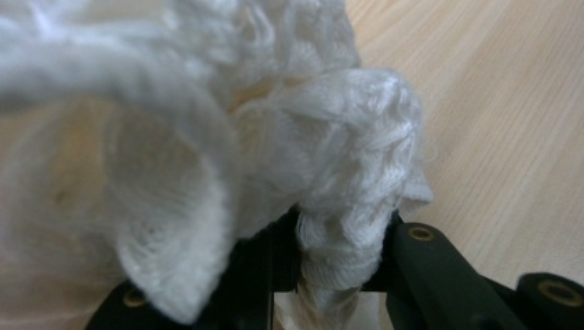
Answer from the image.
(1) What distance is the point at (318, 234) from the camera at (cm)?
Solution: The depth is 7.1 cm.
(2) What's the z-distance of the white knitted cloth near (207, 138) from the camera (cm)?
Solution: It's about 5.8 cm away.
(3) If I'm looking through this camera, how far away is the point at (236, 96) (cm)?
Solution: Maybe 6.2 cm.
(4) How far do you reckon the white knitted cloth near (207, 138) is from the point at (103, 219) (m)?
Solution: Estimated: 0.028 m.
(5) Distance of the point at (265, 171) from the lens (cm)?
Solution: 6.2 cm from the camera.
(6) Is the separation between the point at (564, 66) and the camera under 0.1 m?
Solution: Nope.
